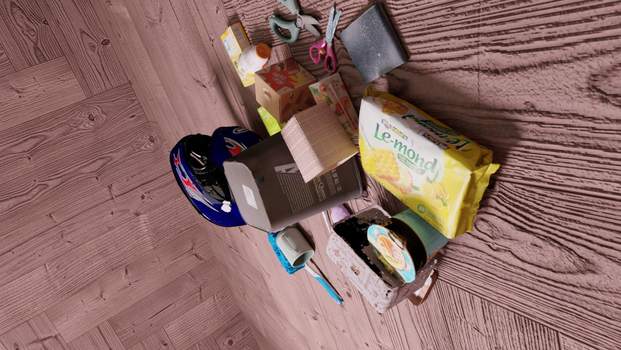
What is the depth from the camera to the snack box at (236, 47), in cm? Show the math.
Edge pixels: (228, 27), (254, 82)
Physical size across the view: about 14.9 cm
Apparent size = sqrt((254 - 228)^2 + (82 - 27)^2) = 61 px
Focal length: about 450 px
Depth = focal length * physical size / apparent size = 450 * 14.9 / 61 = 109.9 cm
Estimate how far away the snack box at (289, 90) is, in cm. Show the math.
Edge pixels: (259, 104), (311, 73)
Physical size across the view: about 12.5 cm
Apparent size = sqrt((311 - 259)^2 + (104 - 73)^2) = 61 px
Depth = focal length * physical size / apparent size = 450 * 12.5 / 61 = 92.2 cm
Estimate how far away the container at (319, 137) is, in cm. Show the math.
Edge pixels: (303, 110), (333, 169)
Physical size across the view: about 12.0 cm
Apparent size = sqrt((333 - 303)^2 + (169 - 110)^2) = 66 px
Depth = focal length * physical size / apparent size = 450 * 12.0 / 66 = 81.8 cm
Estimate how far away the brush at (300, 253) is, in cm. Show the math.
Edge pixels: (292, 226), (340, 305)
Physical size across the view: about 29.5 cm
Apparent size = sqrt((340 - 292)^2 + (305 - 226)^2) = 92 px
Depth = focal length * physical size / apparent size = 450 * 29.5 / 92 = 144.3 cm
